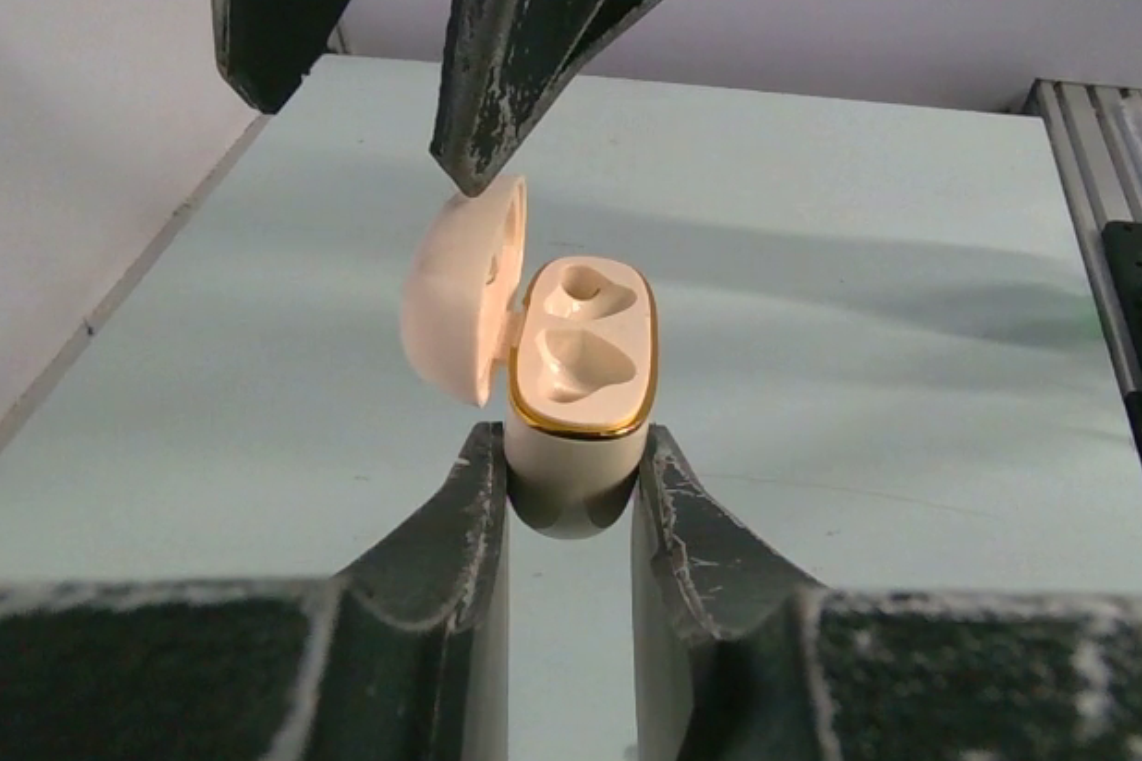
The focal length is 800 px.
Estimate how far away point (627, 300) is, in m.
0.127
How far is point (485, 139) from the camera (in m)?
0.118
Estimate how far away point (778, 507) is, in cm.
46.8
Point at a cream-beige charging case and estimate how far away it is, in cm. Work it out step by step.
Pixel: (573, 342)
Opposite edges: (444, 205), (634, 469)
Apparent span = √((634 - 444)² + (469 - 205)²) = 325 px
Real span ≈ 5.0 cm
Depth = focal length · real span / apparent span = 800 · 5.0 / 325 = 12.3 cm
